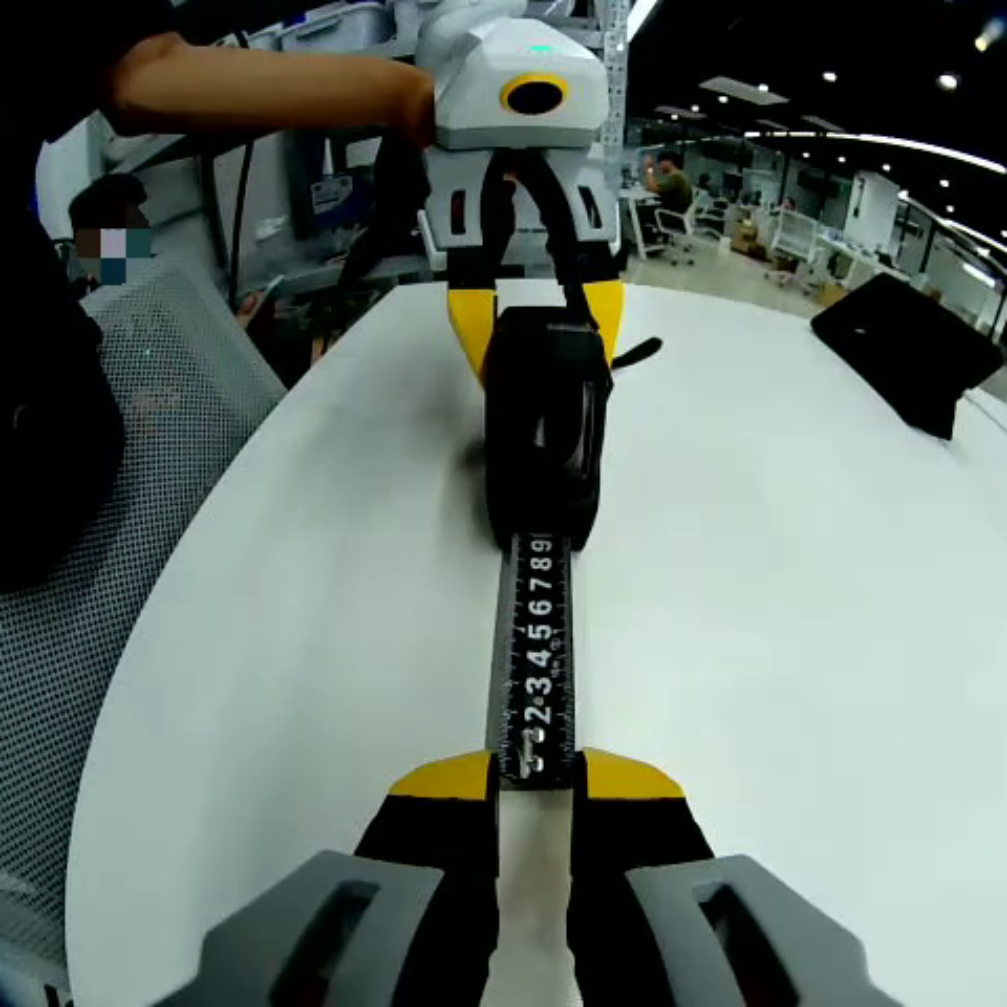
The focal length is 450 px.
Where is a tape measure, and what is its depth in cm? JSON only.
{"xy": [536, 640], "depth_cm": 14.2}
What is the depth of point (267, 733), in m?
0.128
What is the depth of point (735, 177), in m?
3.454
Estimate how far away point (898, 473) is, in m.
0.249
